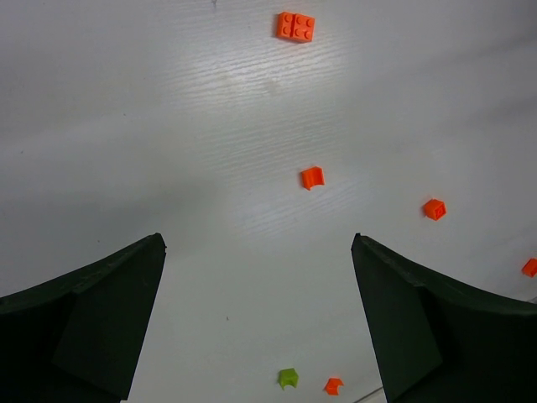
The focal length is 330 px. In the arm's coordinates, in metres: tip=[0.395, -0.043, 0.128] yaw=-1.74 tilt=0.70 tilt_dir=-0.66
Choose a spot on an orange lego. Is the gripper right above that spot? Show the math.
Orange lego: at (312, 176)
Going straight down, the gripper lands at: (206, 188)
Gap right in the image ≈ 0.092 m
Gap up in the image ≈ 0.002 m
Image right, in the arm's axes = (cos(yaw), sin(yaw)) = (cos(-1.74), sin(-1.74)) = (-0.168, -0.986)
Image up, in the arm's axes = (-sin(yaw), cos(yaw)) = (0.986, -0.168)
Move = gap right × image right + gap up × image up = 0.092 × (-0.168, -0.986) + 0.002 × (0.986, -0.168) = (-0.013, -0.091) m
New position = tip + move = (0.395, -0.043) + (-0.013, -0.091) = (0.382, -0.134) m
Length of the move = √((-0.013)² + (-0.091)²) = 0.092 m
Lined up (within 0.02 m)? 0.092 ≥ 0.02, so no
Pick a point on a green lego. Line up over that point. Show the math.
Green lego: at (288, 377)
Going straight down, the gripper lands at: (206, 188)
Gap right in the image ≈ 0.074 m
Gap up in the image ≈ -0.215 m
Image right, in the arm's axes = (cos(yaw), sin(yaw)) = (cos(-1.74), sin(-1.74)) = (-0.168, -0.986)
Image up, in the arm's axes = (-sin(yaw), cos(yaw)) = (0.986, -0.168)
Move = gap right × image right + gap up × image up = 0.074 × (-0.168, -0.986) + (-0.215) × (0.986, -0.168) = (-0.224, -0.037) m
New position = tip + move = (0.395, -0.043) + (-0.224, -0.037) = (0.171, -0.080) m
Length of the move = √((-0.224)² + (-0.037)²) = 0.227 m
Already lined up (within 0.02 m)? 0.227 ≥ 0.02, so no
